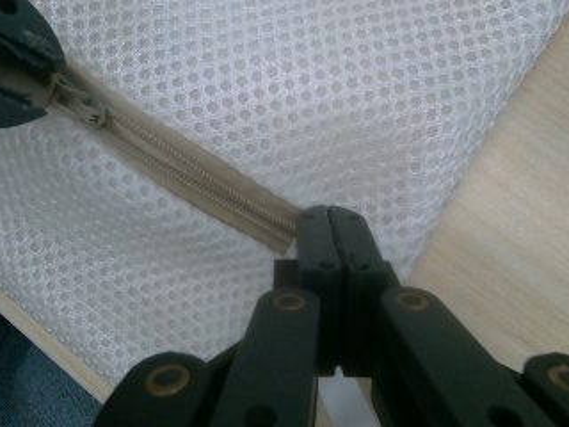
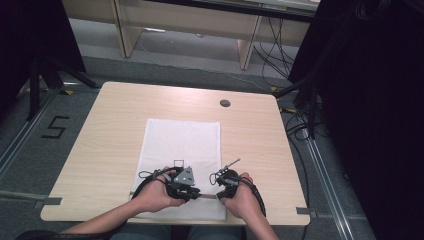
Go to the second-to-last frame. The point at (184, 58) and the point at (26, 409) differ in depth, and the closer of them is the point at (184, 58).
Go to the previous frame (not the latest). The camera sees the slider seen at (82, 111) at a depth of 11.2 cm.
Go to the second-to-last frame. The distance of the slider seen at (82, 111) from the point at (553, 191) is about 13.7 cm.
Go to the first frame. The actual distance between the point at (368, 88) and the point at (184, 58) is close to 5.6 cm.
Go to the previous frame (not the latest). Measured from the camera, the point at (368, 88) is 11.0 cm away.
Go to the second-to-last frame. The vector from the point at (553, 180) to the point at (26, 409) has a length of 23.8 cm.
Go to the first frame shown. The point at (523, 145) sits 11.0 cm from the camera.
